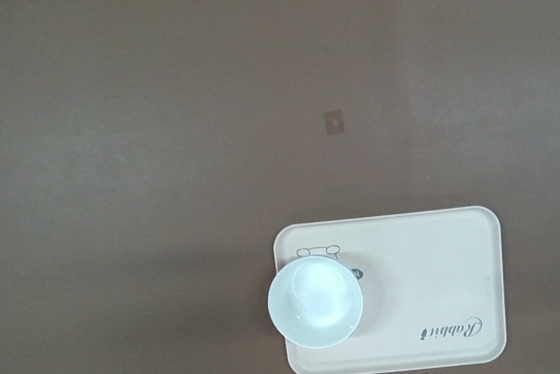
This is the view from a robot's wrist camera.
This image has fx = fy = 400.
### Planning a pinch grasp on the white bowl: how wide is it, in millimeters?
118 millimeters

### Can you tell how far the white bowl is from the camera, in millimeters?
538 millimeters

